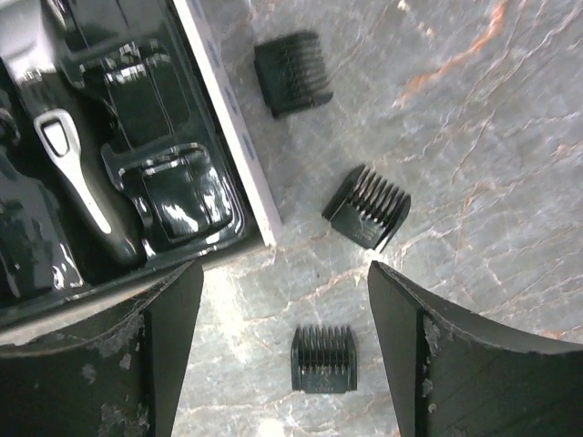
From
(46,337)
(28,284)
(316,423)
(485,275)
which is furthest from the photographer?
(316,423)

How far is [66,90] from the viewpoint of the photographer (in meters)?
0.205

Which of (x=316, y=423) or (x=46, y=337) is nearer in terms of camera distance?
(x=46, y=337)

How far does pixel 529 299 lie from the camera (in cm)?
25.6

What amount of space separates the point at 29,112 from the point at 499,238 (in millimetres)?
315

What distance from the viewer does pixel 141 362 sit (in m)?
0.087

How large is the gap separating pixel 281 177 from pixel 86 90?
0.130 metres

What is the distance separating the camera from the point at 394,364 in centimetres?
11.5

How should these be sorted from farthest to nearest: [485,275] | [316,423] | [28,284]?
[316,423]
[485,275]
[28,284]

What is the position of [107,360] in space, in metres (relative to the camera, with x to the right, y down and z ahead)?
(-0.037, 0.028, 0.071)

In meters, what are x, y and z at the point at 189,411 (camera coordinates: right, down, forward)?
(-0.083, 0.158, 0.291)

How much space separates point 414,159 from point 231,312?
0.574 ft

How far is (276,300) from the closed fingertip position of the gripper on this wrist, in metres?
0.128

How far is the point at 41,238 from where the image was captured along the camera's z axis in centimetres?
22.0

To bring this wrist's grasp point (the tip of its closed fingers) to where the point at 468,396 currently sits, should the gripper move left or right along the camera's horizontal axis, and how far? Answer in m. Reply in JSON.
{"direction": "right", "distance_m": 0.036}

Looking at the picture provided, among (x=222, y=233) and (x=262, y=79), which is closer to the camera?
(x=222, y=233)

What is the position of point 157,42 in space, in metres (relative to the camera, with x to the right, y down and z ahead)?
(-0.072, -0.097, 0.193)

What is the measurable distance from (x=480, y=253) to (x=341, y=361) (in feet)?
0.419

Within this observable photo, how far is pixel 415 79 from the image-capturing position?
0.774 ft

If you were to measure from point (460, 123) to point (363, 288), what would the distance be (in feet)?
0.436

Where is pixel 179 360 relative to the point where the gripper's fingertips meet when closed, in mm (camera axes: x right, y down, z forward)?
(-35, 26, -31)

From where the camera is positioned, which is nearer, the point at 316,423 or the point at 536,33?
the point at 536,33

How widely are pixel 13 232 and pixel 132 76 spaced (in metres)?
0.129

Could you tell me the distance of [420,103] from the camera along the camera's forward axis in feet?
0.782

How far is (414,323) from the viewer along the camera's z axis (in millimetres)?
96

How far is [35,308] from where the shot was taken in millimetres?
225

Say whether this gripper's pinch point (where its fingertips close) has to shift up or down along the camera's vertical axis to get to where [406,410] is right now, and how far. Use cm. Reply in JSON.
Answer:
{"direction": "down", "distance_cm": 3.5}
